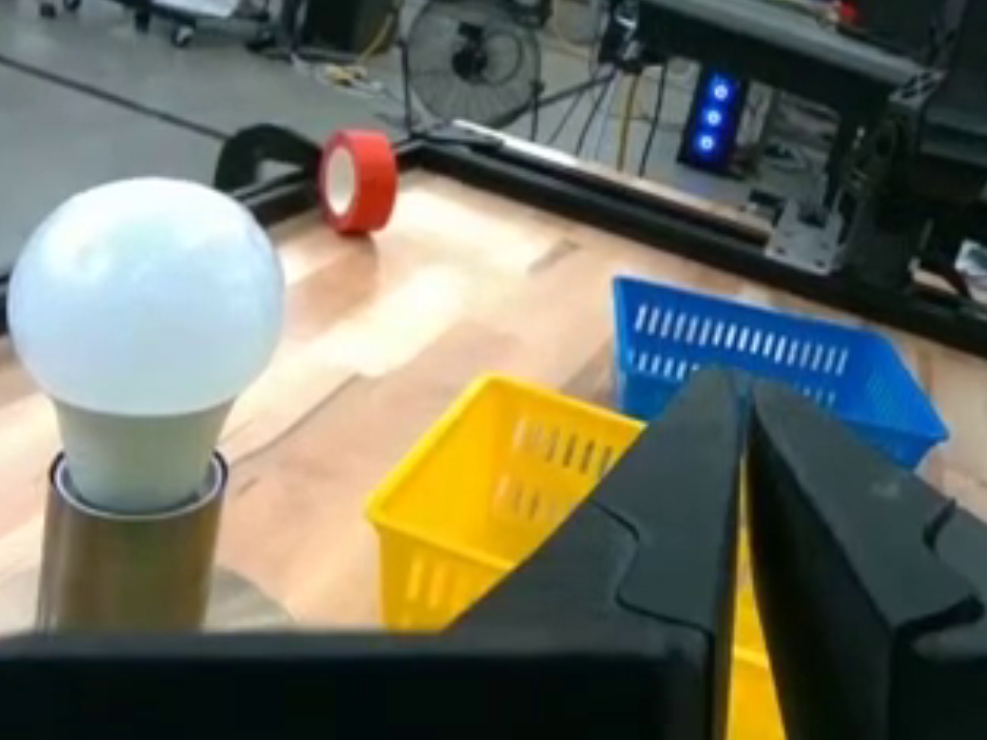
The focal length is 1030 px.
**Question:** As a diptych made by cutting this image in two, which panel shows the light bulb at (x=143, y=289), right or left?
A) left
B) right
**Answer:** A

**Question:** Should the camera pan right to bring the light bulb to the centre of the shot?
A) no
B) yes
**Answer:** A

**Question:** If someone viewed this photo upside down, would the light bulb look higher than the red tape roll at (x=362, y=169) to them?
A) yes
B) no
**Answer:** A

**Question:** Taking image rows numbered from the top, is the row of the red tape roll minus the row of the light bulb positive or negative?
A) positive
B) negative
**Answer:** B

